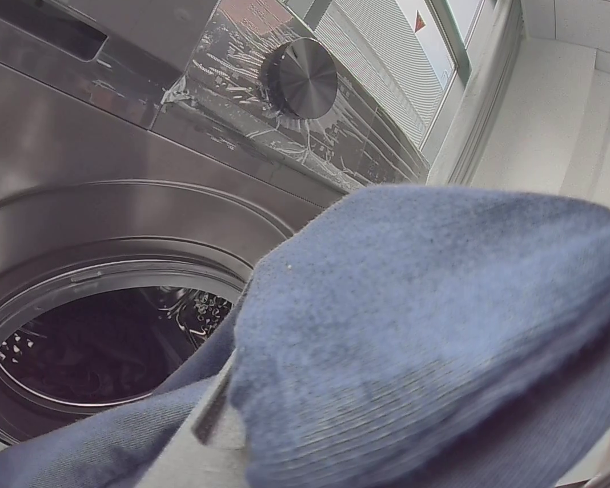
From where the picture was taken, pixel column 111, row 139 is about 5.4 inches away.
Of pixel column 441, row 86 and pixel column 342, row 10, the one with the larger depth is pixel column 441, row 86.
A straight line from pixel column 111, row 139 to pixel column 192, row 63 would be 2.5 inches long.
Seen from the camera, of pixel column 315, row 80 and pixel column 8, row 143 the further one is pixel column 315, row 80.
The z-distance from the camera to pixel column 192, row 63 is 5.4 inches.
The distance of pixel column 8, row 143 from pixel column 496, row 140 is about 107.5 inches.
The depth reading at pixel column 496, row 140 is 82.5 inches.
